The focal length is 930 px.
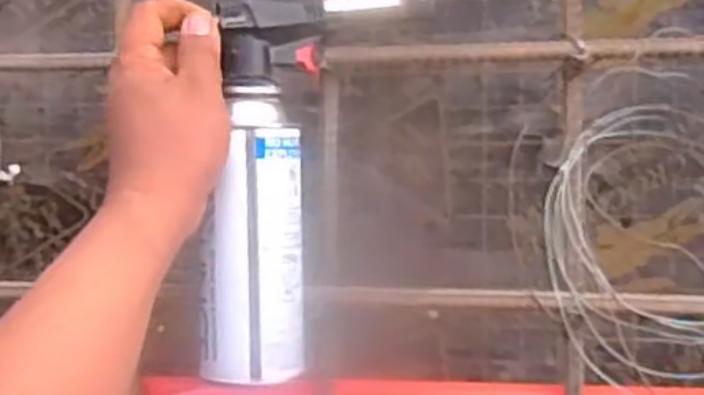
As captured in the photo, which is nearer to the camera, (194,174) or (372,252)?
(194,174)

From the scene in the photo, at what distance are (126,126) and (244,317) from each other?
136 millimetres

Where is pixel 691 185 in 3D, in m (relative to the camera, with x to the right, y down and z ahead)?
(0.244, -0.009, 0.669)

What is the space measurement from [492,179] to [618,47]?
0.444 feet

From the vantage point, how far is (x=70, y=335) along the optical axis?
17.80 inches

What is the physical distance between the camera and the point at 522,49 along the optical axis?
586 millimetres

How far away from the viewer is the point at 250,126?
0.568 m

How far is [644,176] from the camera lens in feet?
2.221

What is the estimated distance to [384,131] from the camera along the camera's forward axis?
68.8 centimetres

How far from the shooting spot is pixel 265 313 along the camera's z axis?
1.876 feet

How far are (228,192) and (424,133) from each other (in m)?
0.183

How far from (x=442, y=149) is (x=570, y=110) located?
114mm

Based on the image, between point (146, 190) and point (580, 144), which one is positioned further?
point (580, 144)

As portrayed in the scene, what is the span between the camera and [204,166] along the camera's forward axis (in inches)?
21.00

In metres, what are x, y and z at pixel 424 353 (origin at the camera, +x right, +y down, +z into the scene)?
(0.054, 0.116, 0.695)

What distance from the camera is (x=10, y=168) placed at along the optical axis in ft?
2.374

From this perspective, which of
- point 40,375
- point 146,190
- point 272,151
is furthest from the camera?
point 272,151

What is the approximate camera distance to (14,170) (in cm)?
72.6

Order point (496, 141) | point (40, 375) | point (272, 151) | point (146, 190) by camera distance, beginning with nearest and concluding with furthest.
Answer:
1. point (40, 375)
2. point (146, 190)
3. point (272, 151)
4. point (496, 141)

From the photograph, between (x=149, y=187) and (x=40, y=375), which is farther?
(x=149, y=187)

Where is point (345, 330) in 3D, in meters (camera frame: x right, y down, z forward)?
(-0.005, 0.098, 0.693)

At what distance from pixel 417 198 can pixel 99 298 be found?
0.930ft

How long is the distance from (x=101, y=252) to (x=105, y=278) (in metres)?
0.016
